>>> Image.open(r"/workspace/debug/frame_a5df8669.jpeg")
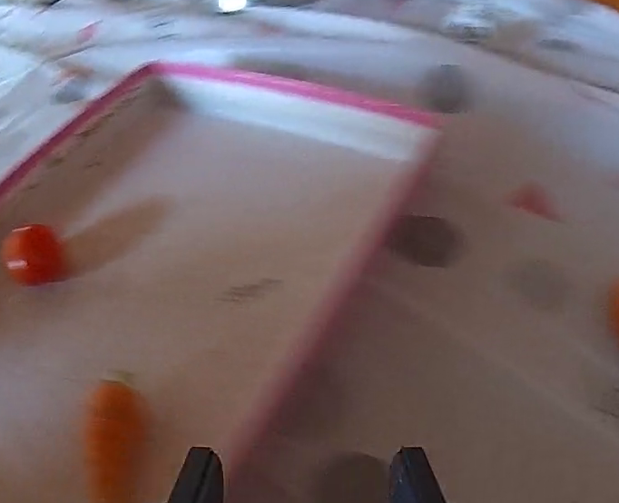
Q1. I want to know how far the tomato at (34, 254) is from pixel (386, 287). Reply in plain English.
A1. The distance is about 15.7 cm.

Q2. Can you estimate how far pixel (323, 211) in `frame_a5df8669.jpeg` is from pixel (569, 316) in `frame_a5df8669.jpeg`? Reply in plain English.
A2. They're about 12.1 cm apart.

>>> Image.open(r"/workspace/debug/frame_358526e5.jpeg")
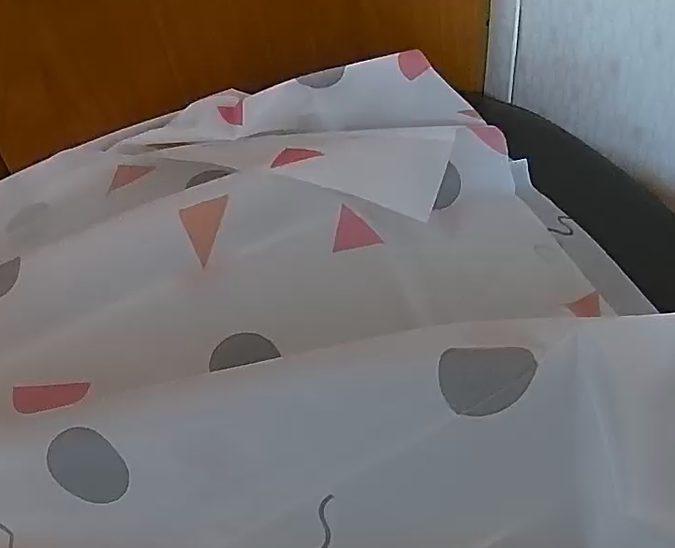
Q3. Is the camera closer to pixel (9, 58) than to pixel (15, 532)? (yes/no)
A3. No.

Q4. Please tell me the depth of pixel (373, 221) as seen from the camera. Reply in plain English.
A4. Its depth is about 28.3 cm.

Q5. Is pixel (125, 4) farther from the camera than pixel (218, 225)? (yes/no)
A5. Yes.

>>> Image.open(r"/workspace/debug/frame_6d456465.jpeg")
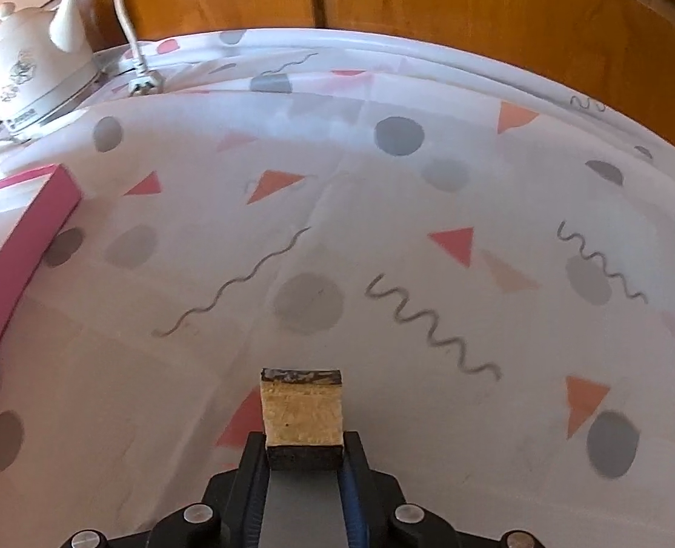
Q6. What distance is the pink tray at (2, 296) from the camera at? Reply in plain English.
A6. That's 14.6 cm.

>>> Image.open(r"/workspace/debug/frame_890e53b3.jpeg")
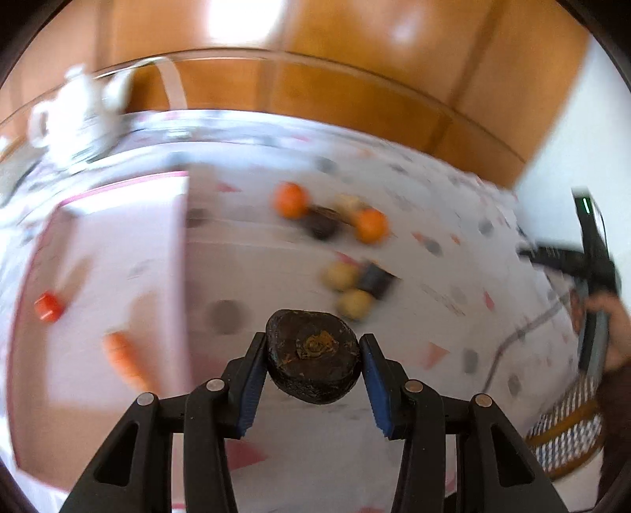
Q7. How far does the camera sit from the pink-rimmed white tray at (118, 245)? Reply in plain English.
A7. I'd say 18.6 cm.

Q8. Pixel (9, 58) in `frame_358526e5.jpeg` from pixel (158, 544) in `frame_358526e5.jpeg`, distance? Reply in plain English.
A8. Approximately 29.4 cm.

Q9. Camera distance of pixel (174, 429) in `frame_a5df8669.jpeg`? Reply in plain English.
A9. The camera is 19.1 cm from pixel (174, 429) in `frame_a5df8669.jpeg`.

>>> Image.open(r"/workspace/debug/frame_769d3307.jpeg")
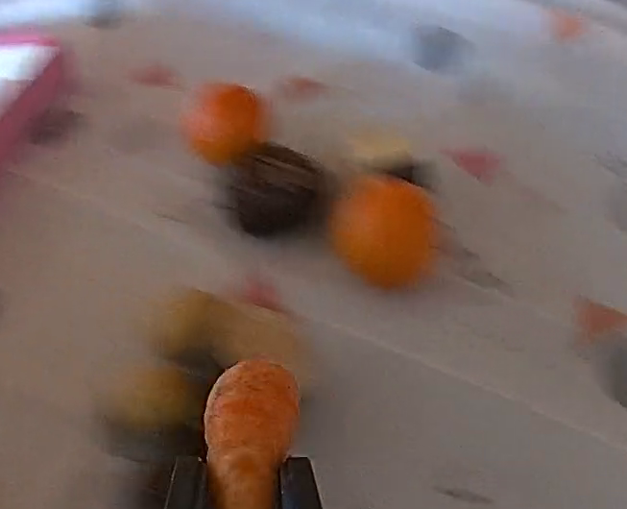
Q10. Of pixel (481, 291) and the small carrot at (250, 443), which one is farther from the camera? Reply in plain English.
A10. Pixel (481, 291) is the more distant one.

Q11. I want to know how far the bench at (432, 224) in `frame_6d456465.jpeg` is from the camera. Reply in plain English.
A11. It's roughly 18.7 cm from the lens.

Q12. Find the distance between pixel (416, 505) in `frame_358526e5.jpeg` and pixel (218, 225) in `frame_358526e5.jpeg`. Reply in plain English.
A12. About 16.2 cm, straight-line.

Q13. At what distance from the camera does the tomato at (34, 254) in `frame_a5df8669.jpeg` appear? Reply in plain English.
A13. 23.1 cm, roughly.

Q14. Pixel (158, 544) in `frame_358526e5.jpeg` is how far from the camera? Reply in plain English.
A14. Estimated at 17.7 cm.

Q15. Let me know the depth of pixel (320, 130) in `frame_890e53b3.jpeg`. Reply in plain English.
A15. 41.2 cm, roughly.

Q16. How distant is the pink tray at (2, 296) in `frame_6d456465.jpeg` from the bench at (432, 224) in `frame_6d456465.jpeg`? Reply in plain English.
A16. It comes to 24.0 cm.

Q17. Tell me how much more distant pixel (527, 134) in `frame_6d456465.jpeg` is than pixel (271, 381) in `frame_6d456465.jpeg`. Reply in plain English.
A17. Looks like 9.6 cm.

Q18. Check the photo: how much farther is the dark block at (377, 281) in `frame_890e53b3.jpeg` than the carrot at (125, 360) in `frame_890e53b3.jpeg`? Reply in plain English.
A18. By about 8.7 cm.

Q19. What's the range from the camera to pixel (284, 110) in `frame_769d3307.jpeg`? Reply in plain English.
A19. Maybe 30.0 cm.

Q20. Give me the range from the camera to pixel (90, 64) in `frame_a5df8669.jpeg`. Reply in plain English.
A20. Around 40.3 cm.

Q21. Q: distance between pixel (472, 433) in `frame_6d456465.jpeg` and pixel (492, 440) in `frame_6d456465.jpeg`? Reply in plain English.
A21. ~0.9 cm

